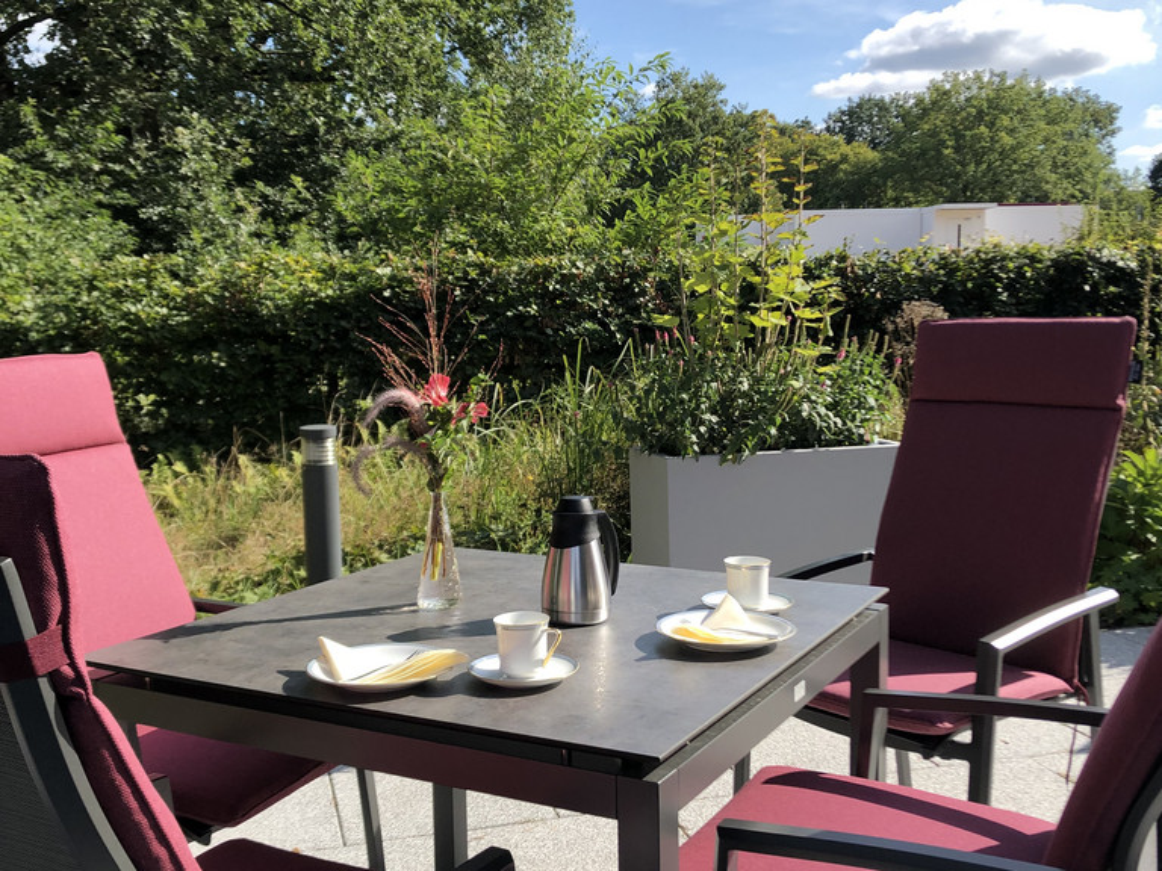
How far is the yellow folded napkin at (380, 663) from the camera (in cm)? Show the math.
Opposite edges: (319, 646), (465, 660)
Real size parallel to the image plane ≈ 22.2 cm
Size in the image = sqrt((465 - 319)^2 + (660 - 646)^2) = 147 px
Focal length ≈ 970 px
Distance from the camera = focal length * real size / size in the image = 970 * 22.2 / 147 = 146.5 cm
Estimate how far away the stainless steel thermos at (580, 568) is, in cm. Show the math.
Opposite edges: (589, 496), (570, 626)
Real size parallel to the image plane ≈ 23.4 cm
Size in the image = sqrt((589 - 570)^2 + (626 - 496)^2) = 131 px
Distance from the camera = focal length * real size / size in the image = 970 * 23.4 / 131 = 173.3 cm
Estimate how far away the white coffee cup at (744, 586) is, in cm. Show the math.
Opposite edges: (747, 555), (747, 610)
Real size parallel to the image plane ≈ 10.2 cm
Size in the image = 610 - 555 = 55 px
Distance from the camera = focal length * real size / size in the image = 970 * 10.2 / 55 = 179.9 cm
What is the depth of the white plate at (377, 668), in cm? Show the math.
Opposite edges: (310, 661), (450, 671)
Real size parallel to the image plane ≈ 21.4 cm
Size in the image = sqrt((450 - 310)^2 + (671 - 661)^2) = 140 px
Distance from the camera = focal length * real size / size in the image = 970 * 21.4 / 140 = 148.3 cm
